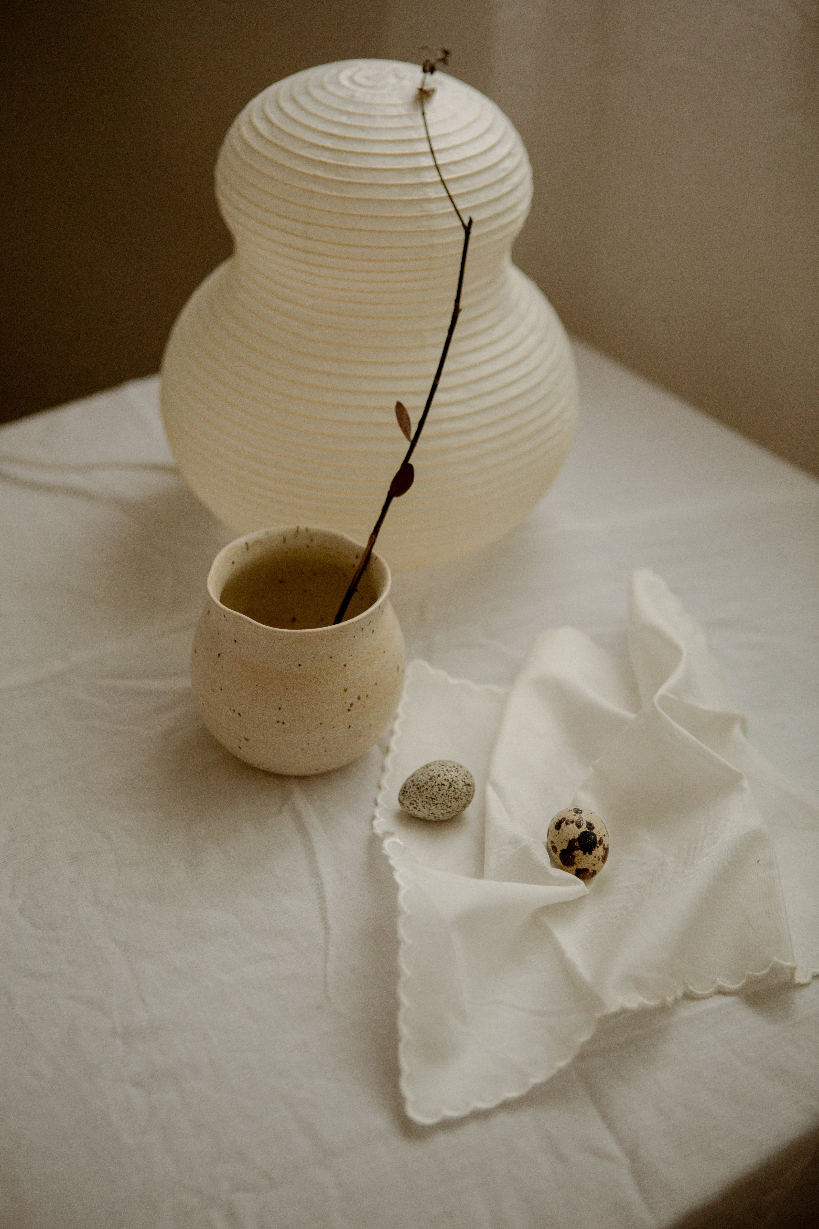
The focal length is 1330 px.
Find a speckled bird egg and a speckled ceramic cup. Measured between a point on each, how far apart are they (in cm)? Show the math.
Speckled bird egg: at (437, 790), depth ≈ 54.6 cm
Speckled ceramic cup: at (296, 652), depth ≈ 52.0 cm
Difference in the image plane ≈ 8.0 cm
Depth difference = 54.6 - 52.0 = 2.6 cm
Straight-line distance = sqrt(difference in the image plane^2 + depth difference^2) = sqrt(8.0^2 + 2.6^2) = 8.4 cm
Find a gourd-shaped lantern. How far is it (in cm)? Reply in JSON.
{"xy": [368, 318], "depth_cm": 59.5}
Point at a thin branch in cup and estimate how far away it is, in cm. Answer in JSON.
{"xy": [402, 411], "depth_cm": 52.2}
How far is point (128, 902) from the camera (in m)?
0.526
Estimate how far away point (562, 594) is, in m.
0.689
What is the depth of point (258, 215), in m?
0.584
